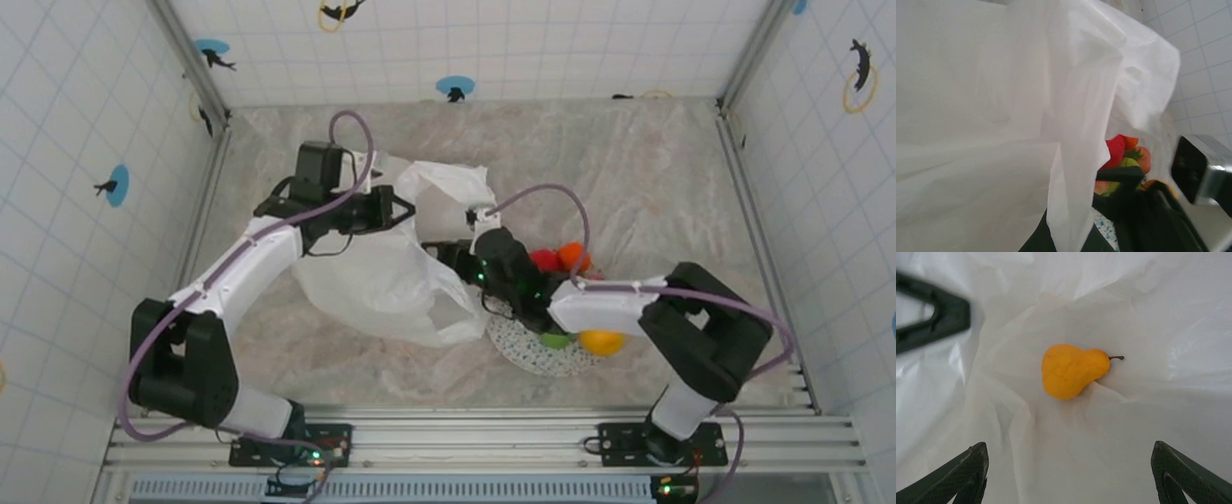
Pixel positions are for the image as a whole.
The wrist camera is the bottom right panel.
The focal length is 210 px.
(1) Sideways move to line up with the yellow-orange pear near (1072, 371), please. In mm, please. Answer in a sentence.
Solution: It comes to 4 mm right.
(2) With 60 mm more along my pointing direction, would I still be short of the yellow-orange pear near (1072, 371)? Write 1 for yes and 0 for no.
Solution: 1
